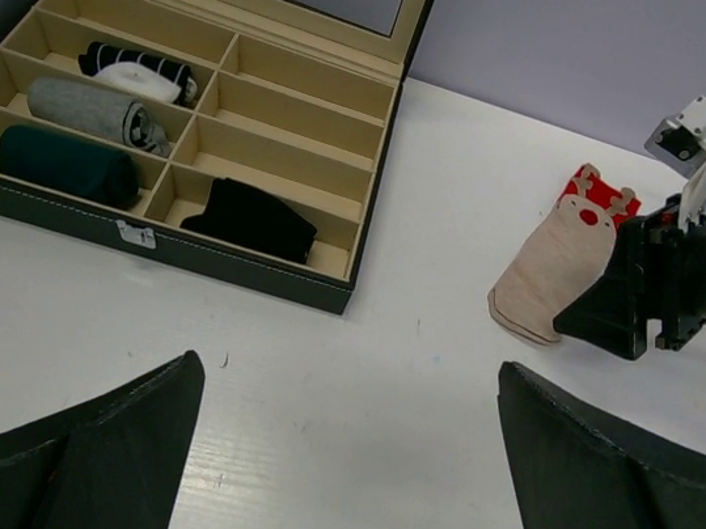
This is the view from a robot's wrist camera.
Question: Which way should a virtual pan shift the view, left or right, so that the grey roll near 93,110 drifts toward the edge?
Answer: Right.

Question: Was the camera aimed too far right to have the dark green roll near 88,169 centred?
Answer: Yes.

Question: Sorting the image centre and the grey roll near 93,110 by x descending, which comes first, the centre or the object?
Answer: The centre.

